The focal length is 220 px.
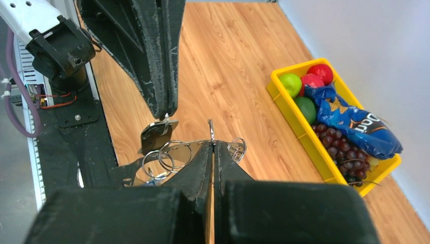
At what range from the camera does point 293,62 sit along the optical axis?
0.732 meters

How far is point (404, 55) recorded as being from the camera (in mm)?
575

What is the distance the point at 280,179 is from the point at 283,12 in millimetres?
659

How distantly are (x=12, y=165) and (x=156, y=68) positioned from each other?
408 mm

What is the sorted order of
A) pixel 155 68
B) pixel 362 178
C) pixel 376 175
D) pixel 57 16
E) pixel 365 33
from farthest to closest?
pixel 365 33 > pixel 376 175 > pixel 362 178 > pixel 57 16 > pixel 155 68

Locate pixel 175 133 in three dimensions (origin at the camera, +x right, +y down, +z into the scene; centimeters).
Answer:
(-8.2, 2.7, 48.5)

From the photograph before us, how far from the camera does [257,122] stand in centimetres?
57.3

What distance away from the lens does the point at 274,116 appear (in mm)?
600

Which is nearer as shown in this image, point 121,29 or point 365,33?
point 121,29

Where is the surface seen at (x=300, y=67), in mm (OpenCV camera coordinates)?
(254, -157, 633)

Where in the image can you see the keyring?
[175,147]

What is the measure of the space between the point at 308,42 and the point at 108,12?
0.833 m

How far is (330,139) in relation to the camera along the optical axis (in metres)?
0.510

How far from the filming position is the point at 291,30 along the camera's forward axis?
816 millimetres

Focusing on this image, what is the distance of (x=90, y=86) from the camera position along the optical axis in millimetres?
461

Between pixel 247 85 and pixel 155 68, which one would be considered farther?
pixel 247 85

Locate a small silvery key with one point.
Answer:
(158, 133)

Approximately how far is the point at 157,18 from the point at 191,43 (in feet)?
1.773

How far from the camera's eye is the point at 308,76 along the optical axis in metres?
0.614
